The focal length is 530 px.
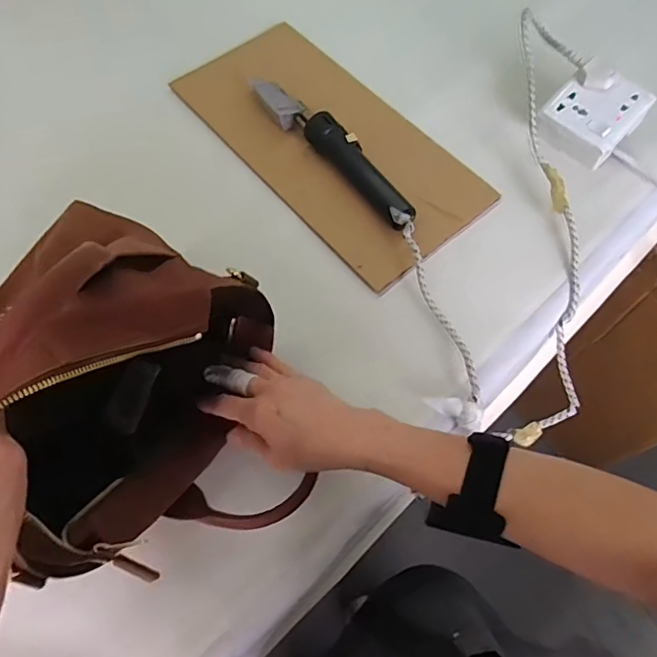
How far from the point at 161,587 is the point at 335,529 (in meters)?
0.15

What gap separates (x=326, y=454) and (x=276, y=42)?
0.56 metres

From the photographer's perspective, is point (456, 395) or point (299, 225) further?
point (299, 225)

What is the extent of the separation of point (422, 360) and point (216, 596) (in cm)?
27.3

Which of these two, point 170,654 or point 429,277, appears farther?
point 429,277

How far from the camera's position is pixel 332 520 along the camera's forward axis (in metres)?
0.45

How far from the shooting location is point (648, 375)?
87.7cm

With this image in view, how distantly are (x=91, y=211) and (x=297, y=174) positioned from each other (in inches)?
9.56

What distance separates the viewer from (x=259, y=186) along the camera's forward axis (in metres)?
0.59

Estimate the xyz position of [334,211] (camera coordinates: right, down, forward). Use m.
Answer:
(0.006, -0.127, 0.572)

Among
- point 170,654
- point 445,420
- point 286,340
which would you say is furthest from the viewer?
point 286,340

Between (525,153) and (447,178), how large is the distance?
10.0 centimetres

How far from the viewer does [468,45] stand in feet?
2.41

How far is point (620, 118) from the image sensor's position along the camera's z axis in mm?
584

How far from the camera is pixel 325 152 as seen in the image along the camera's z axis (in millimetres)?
596

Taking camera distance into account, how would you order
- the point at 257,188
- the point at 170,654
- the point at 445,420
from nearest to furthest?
the point at 170,654
the point at 445,420
the point at 257,188

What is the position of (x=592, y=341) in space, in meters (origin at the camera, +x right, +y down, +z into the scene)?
(0.463, 0.022, 0.928)

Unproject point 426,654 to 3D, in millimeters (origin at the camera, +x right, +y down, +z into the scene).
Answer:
(69, 228, 368)

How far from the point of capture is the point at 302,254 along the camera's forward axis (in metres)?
0.56

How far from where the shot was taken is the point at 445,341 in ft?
1.68

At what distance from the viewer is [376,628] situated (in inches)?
19.45

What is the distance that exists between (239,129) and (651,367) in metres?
0.74

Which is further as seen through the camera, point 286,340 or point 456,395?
point 286,340
